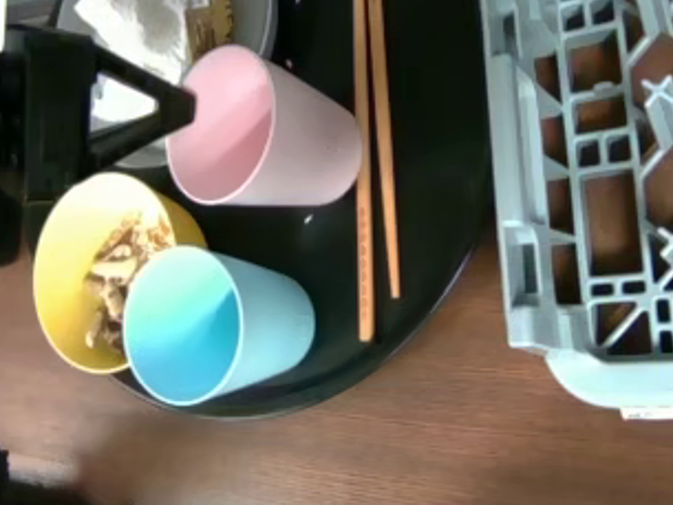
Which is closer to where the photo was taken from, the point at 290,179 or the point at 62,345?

The point at 290,179

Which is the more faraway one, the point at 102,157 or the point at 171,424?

The point at 171,424

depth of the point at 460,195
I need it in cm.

Approximately 37.5 centimeters

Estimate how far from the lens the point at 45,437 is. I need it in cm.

Approximately 52.2 centimeters

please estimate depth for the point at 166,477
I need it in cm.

Approximately 46.5 centimeters

